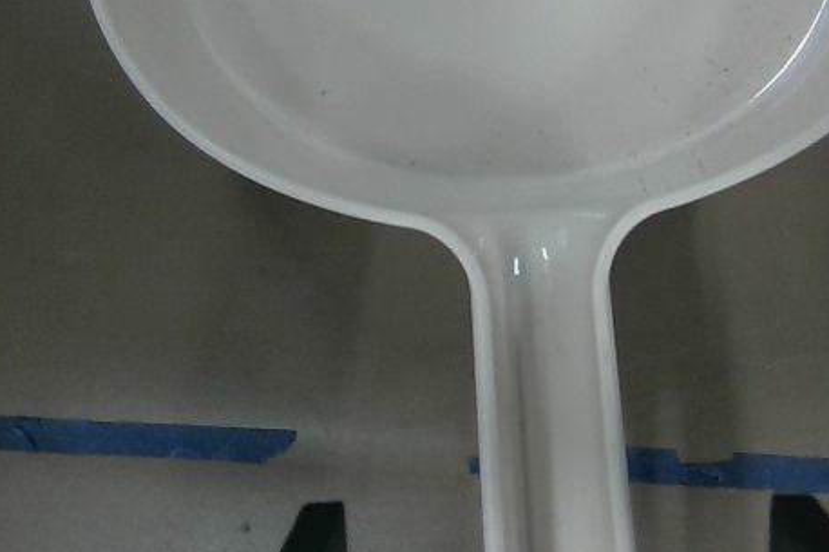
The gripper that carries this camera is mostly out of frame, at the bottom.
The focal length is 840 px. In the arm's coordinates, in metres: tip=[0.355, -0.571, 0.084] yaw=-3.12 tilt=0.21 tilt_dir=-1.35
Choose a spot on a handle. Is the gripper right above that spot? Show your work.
Handle: at (543, 391)
Where the gripper would land: (551, 517)
Offset right in the picture ~ 0.000 m
Offset up in the picture ~ 0.025 m
Picture right, in the arm's axes = (cos(yaw), sin(yaw)) = (cos(-3.12), sin(-3.12)) = (-1.000, -0.022)
Picture up, in the arm's axes = (-sin(yaw), cos(yaw)) = (0.022, -1.000)
Move = offset right * picture right + offset up * picture up = 0.000 * (-1.000, -0.022) + 0.025 * (0.022, -1.000) = (0.001, -0.025) m
Goal = tip + move = (0.355, -0.571) + (0.001, -0.025) = (0.356, -0.596) m
Length of the move = sqrt(0.001**2 + (-0.025)**2) = 0.025 m
Lined up (within 0.02 m)? 0.025 >= 0.02, so no
